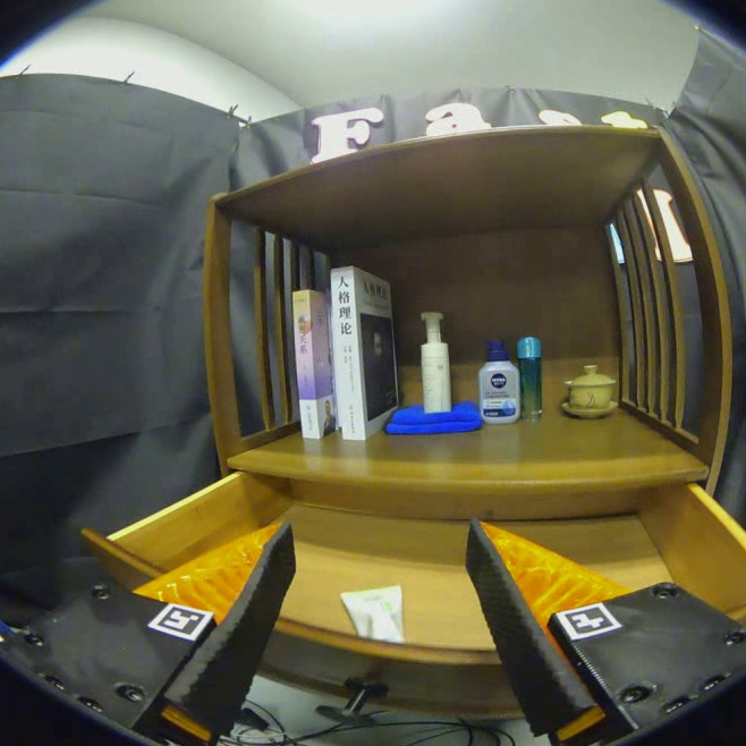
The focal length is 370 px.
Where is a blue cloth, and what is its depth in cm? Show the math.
Pixel: (412, 421)
Edges: (389, 421), (480, 415)
Span in the image = √((480 - 389)² + (421 - 415)²) = 91 px
Physical span ≈ 12.9 cm
Distance = focal length · physical span / span in the image = 370 · 12.9 / 91 = 52.5 cm
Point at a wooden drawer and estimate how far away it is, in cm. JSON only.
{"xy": [675, 540], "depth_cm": 25.5}
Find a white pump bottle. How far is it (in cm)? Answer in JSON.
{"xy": [432, 350], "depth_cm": 57.2}
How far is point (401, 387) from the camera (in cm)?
69.6
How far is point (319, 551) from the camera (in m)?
0.388
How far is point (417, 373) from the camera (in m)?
0.684
